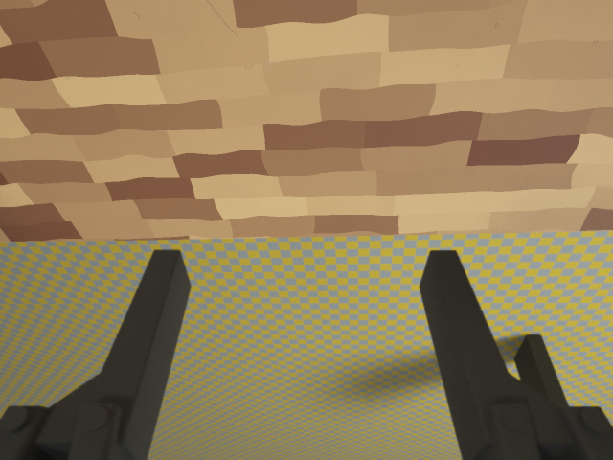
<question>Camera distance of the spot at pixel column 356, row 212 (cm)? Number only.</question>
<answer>26.1</answer>
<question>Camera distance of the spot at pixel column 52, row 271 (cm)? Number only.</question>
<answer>149.8</answer>
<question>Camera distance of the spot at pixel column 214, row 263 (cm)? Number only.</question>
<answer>140.6</answer>
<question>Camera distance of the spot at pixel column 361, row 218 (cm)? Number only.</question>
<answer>26.5</answer>
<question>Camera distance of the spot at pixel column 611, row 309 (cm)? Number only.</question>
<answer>143.8</answer>
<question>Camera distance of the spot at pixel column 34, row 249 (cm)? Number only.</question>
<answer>141.8</answer>
